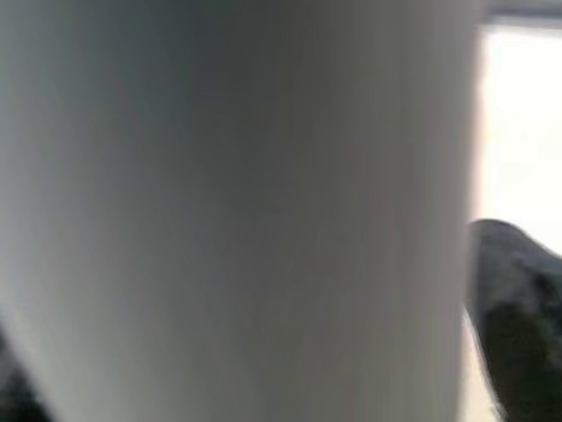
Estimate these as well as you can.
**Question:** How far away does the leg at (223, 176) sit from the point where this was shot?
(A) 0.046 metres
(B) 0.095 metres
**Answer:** A

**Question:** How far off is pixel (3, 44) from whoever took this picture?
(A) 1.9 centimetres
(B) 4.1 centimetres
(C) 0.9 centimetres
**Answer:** B

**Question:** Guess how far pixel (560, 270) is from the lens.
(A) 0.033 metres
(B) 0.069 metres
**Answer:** B

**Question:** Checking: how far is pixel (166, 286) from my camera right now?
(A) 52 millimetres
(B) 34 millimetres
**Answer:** A

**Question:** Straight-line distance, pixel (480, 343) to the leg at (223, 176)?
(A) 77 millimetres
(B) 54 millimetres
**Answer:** B

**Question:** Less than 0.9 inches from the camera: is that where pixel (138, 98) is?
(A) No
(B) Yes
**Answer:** A

